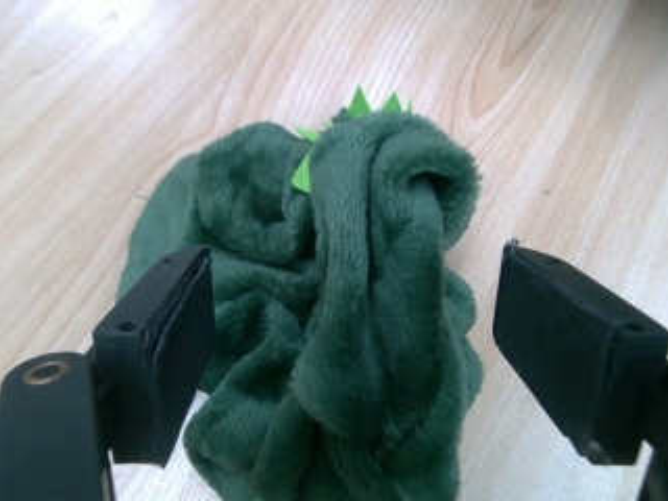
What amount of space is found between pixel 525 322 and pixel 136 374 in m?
0.073

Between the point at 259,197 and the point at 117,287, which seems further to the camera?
the point at 117,287

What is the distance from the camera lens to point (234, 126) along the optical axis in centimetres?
23.8

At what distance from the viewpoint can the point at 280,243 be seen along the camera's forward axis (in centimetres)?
15.7

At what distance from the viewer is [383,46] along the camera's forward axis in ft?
0.846

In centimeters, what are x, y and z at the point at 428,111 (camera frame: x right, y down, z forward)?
(5.0, -7.4, 24.5)

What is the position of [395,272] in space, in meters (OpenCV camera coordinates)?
(0.016, 0.006, 0.119)

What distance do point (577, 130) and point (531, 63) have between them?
46mm

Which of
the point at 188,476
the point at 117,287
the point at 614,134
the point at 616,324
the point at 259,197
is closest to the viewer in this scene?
the point at 616,324

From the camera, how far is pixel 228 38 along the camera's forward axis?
0.839 ft

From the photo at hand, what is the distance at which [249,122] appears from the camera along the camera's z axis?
0.784ft

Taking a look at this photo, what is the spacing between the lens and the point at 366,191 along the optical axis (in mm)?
125

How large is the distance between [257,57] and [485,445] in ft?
0.742

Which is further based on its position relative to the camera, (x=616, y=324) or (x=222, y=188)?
(x=222, y=188)

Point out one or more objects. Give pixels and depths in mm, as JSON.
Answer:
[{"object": "green plush cloth", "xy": [332, 314], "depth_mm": 119}]

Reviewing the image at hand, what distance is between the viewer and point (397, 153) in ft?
0.362

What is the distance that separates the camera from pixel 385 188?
12.1 cm

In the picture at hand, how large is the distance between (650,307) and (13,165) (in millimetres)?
320
